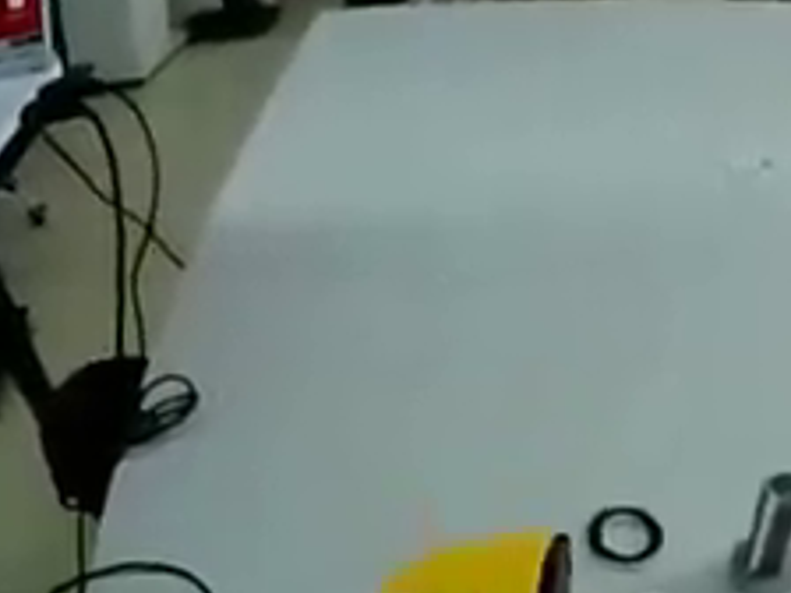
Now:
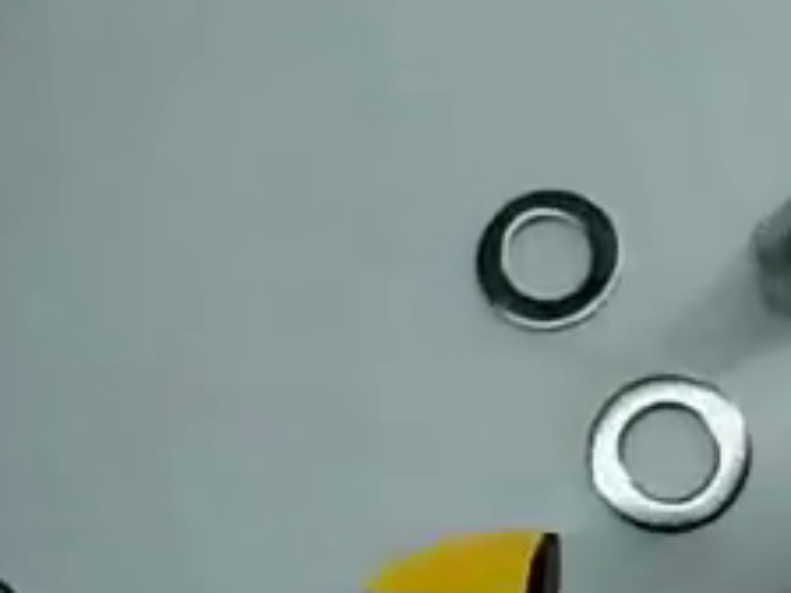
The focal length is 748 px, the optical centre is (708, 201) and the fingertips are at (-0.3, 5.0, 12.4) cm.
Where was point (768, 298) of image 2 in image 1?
[735, 580]
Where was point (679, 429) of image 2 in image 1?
out of view
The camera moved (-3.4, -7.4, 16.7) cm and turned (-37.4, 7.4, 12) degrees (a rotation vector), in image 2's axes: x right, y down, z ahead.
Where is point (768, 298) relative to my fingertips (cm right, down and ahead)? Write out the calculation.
Same point in image 1: (735, 580)
Lens distortion: too large to triangulate
Depth by eye ≈ 18.1 cm
Right of the camera = (x - centre x) * depth / focal length = (768 - 708) * 18.1 / 748 = 1.5 cm
Down from the camera = (y - centre y) * depth / focal length = (298 - 201) * 18.1 / 748 = 2.3 cm
From the fingertips = (right, down, depth) - fingertips = (1.5, 2.3, 18.1) - (-0.3, 5.0, 12.4) = (1.8, -2.7, 5.7) cm
Would the fingertips close on that exact spot? no
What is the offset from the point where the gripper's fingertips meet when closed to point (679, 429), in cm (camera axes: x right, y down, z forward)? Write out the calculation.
Same point in image 1: out of view, so can't triangulate
Depth by eye ≈ 16.7 cm
Right of the camera ≈ -0.7 cm
Down from the camera ≈ 5.3 cm
From the fingertips = (right, down, depth) - fingertips = (-0.7, 5.3, 16.7) - (-0.3, 5.0, 12.4) = (-0.4, 0.3, 4.3) cm
Would the fingertips close on that exact spot? no
